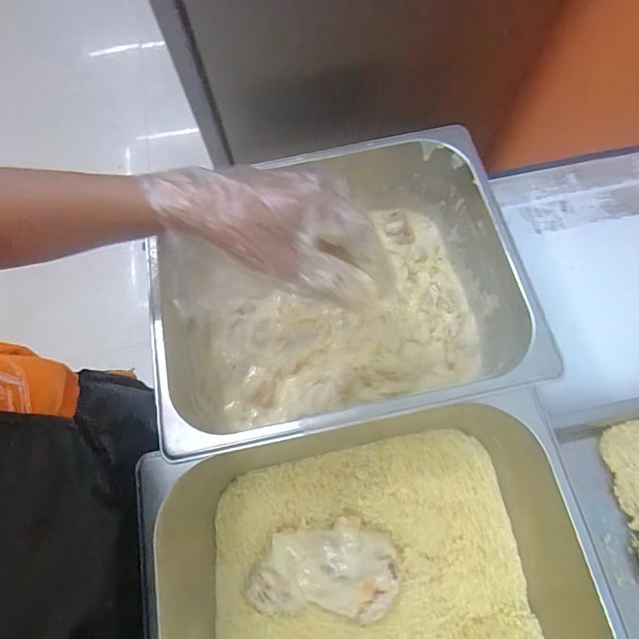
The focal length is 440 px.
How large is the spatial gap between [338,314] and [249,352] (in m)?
0.102

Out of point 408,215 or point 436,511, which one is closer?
point 436,511

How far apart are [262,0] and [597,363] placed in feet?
2.947

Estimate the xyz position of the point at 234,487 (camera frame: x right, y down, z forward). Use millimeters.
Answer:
(-86, 170, 444)

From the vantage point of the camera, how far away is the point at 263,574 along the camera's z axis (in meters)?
0.408

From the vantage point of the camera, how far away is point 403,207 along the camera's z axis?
0.504 meters

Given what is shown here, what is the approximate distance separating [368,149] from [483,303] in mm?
190

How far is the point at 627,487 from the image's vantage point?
0.431 metres

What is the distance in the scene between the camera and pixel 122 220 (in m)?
0.303

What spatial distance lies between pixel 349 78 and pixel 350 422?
982 millimetres

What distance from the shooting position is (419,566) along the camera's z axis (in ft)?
1.337

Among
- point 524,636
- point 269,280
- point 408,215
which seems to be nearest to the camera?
point 269,280

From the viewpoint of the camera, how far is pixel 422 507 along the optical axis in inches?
16.50

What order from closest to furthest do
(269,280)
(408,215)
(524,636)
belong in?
1. (269,280)
2. (524,636)
3. (408,215)

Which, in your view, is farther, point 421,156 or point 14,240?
point 421,156

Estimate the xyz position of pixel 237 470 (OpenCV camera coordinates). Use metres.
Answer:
(-0.084, 0.154, 0.448)

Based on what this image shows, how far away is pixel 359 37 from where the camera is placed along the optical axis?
100.2 cm

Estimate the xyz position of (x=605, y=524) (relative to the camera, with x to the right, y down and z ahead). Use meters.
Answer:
(0.282, 0.202, 0.432)

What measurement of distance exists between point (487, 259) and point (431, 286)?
0.073 m

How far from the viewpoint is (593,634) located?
0.383 m

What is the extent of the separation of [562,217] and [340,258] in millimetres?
384

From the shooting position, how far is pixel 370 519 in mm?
429

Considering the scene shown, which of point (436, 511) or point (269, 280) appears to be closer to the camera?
point (269, 280)
